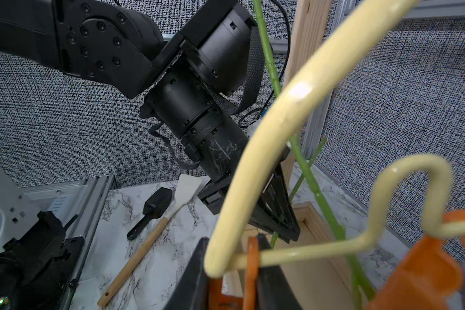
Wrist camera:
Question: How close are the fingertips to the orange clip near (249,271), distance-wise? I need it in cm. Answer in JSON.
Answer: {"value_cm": 2.8}

